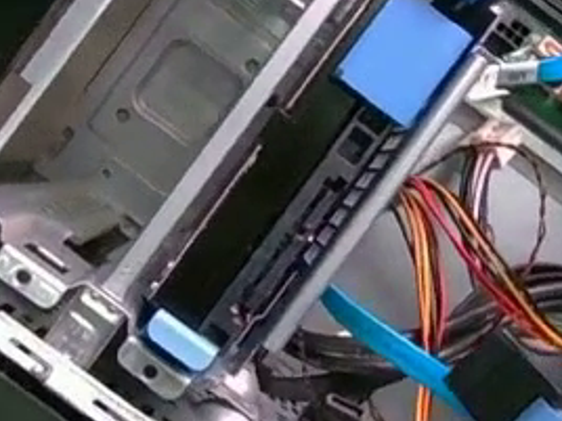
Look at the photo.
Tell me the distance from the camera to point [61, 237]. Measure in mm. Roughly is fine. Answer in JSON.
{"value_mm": 226}
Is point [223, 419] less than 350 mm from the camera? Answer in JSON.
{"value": true}
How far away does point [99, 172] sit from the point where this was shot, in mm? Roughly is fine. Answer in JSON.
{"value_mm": 341}
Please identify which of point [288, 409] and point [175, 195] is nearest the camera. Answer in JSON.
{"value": "point [175, 195]"}
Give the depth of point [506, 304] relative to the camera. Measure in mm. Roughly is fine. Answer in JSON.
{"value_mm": 278}
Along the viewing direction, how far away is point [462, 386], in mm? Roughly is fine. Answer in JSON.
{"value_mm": 148}
